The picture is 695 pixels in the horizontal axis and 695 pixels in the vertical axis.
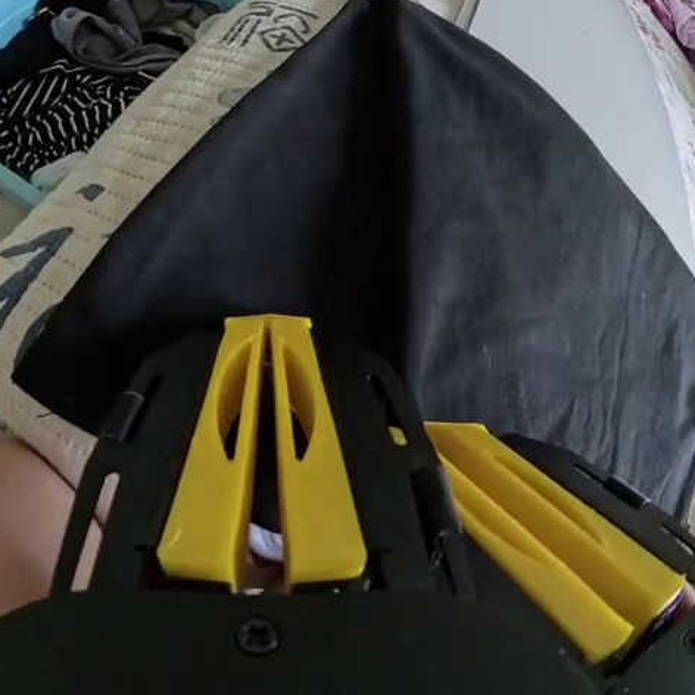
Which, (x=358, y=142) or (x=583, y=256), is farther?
(x=583, y=256)

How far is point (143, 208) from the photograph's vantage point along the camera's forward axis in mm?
186

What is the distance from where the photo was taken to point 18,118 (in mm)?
452

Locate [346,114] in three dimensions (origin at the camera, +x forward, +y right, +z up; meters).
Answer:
(0.266, 0.005, 0.164)

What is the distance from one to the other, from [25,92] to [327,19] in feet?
1.741

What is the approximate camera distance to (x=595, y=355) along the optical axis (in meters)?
0.333

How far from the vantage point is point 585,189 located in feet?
1.156

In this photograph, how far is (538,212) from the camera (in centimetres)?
31.3

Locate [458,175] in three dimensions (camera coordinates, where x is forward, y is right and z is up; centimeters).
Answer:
(27.2, 8.1, 11.7)

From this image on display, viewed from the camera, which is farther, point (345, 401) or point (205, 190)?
point (205, 190)

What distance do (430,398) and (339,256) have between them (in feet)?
0.323

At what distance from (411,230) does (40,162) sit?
0.612 m

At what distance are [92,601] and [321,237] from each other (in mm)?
220

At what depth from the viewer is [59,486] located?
0.541 feet

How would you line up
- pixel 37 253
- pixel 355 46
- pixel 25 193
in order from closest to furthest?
pixel 37 253 < pixel 355 46 < pixel 25 193

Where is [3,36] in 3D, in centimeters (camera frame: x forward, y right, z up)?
(41.9, -58.3, 55.1)

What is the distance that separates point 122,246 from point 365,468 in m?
0.166

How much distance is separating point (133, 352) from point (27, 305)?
0.234 feet

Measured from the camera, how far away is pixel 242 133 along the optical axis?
0.728ft

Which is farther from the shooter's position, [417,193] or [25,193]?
[25,193]

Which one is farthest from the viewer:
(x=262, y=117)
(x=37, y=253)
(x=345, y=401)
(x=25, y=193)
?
(x=25, y=193)

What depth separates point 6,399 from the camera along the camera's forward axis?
0.169 metres

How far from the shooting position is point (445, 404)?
247mm
